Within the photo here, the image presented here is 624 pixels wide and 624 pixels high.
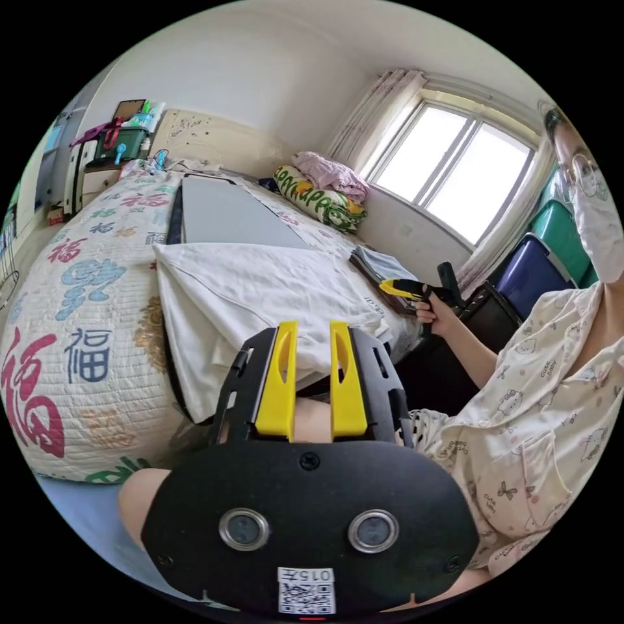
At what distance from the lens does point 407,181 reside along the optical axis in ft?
6.08

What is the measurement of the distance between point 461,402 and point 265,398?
1.23 m

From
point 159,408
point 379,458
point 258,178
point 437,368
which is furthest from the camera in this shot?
point 258,178

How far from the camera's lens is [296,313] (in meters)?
0.42

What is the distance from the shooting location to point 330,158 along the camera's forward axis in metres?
2.08

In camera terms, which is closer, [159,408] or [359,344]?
[359,344]

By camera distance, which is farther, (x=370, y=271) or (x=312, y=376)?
(x=370, y=271)

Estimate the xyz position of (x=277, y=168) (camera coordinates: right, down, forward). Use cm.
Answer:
(-55.6, -228.3, 218.8)

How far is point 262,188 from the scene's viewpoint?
195.7cm

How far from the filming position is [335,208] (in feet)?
5.68

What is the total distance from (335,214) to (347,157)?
3.926 ft

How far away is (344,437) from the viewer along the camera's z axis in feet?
0.20

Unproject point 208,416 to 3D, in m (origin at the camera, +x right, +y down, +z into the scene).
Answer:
(-0.153, 0.142, 0.219)

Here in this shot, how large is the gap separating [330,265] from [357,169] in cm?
219.9

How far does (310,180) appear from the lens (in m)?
1.77

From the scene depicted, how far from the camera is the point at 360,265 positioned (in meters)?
1.03

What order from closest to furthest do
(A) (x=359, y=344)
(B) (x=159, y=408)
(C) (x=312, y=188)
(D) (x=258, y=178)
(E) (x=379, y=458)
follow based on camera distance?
1. (E) (x=379, y=458)
2. (A) (x=359, y=344)
3. (B) (x=159, y=408)
4. (C) (x=312, y=188)
5. (D) (x=258, y=178)

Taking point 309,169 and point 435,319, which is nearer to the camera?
point 435,319

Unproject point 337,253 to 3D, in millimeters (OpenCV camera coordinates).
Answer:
(146, -411, 1103)

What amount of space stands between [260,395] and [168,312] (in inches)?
12.40

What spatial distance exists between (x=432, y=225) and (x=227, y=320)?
6.891ft

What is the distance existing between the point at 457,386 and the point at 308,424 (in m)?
1.05

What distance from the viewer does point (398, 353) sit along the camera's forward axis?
2.939 feet
